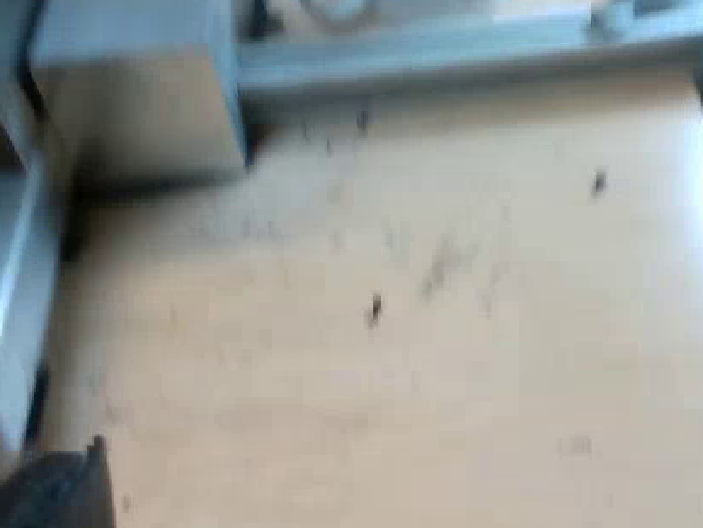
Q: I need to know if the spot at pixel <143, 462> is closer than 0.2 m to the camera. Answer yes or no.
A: no
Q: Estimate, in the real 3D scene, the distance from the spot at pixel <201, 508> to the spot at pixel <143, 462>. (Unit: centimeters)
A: 3.3 cm
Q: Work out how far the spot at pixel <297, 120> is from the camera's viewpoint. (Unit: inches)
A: 20.5 in
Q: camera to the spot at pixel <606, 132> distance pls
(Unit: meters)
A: 0.487 m
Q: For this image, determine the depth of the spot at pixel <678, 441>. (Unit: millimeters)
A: 367 mm
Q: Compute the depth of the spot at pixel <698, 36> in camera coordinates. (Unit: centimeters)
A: 49.1 cm
